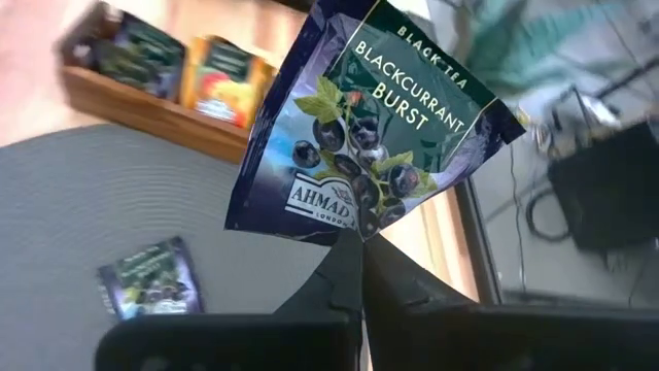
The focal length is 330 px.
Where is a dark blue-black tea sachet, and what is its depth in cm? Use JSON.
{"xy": [383, 124], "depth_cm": 10.1}
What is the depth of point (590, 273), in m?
1.938
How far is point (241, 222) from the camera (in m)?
0.104
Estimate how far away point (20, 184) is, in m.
0.256
